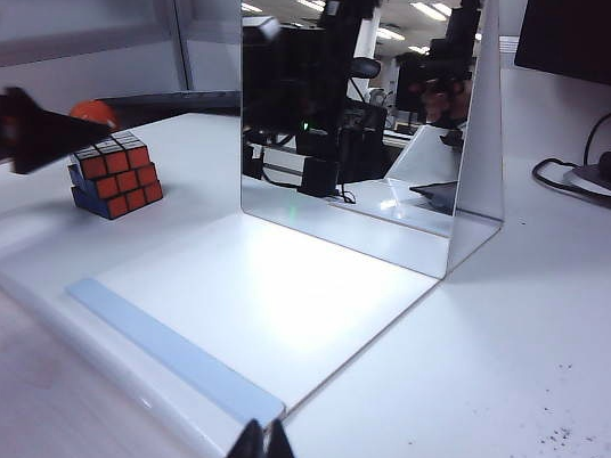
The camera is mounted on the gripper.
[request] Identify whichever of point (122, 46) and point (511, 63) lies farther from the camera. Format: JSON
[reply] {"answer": "point (122, 46)"}
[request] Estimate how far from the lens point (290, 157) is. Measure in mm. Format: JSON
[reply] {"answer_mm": 405}
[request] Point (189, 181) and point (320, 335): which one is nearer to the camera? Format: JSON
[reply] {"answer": "point (320, 335)"}
